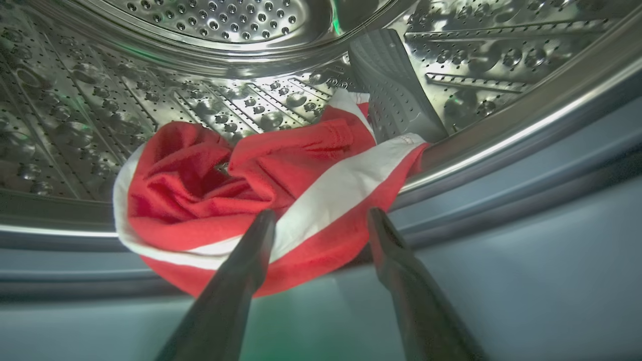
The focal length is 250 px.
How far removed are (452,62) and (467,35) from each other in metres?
0.030

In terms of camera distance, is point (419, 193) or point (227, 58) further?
point (227, 58)

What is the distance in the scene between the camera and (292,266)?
115 mm

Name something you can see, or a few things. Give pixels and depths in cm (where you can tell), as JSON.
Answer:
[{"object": "shiny perforated steel drum", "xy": [225, 19], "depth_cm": 31.2}, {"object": "grey rubber gasket", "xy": [527, 190]}]

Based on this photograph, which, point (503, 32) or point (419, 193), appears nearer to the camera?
point (419, 193)

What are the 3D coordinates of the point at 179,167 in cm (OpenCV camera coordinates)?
(-7.5, -1.4, 12.5)

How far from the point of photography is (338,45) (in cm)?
34.8

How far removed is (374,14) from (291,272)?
0.366 m

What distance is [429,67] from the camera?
268 millimetres

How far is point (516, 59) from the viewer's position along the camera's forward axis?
201mm

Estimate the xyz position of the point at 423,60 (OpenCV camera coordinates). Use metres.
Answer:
(0.115, -0.153, 0.276)

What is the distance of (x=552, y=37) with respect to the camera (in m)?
0.180

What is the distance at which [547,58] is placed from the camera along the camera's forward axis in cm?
18.3

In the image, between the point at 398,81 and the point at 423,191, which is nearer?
the point at 423,191

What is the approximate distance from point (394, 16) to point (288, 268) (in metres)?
0.357

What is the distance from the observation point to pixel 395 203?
0.135m

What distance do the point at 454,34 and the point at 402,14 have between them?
93mm

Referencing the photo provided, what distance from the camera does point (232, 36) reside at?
32.8 centimetres
